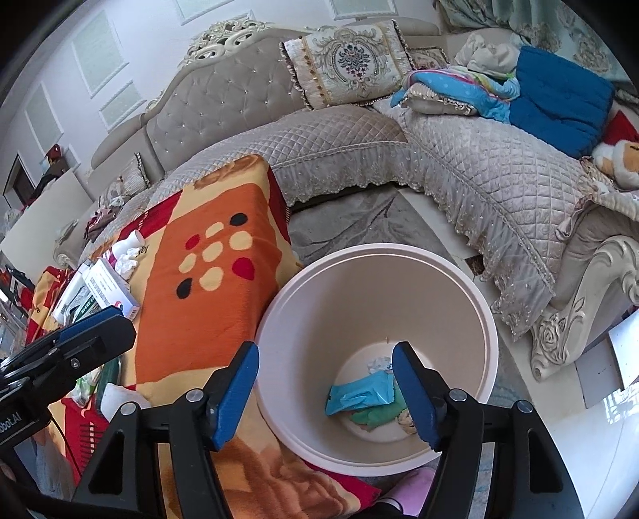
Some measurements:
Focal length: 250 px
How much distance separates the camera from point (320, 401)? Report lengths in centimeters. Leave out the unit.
38.7
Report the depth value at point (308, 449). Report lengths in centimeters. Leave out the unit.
19.1
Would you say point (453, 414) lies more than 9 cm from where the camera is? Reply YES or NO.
NO.
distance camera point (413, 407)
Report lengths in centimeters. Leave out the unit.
8.1
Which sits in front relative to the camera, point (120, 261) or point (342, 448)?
point (342, 448)
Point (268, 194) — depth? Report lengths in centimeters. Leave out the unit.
44.1
